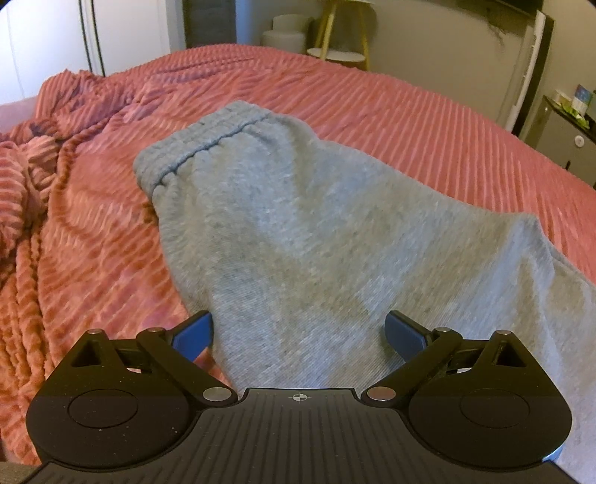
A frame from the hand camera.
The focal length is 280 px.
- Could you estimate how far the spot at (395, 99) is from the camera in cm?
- The spot at (395, 99) is at a depth of 43.7 cm.
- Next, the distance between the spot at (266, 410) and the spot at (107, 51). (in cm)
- Taking depth into account, the spot at (266, 410) and the spot at (107, 51) are 169.6 cm apart.
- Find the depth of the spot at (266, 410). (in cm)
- The spot at (266, 410) has a depth from the camera of 5.5 cm.
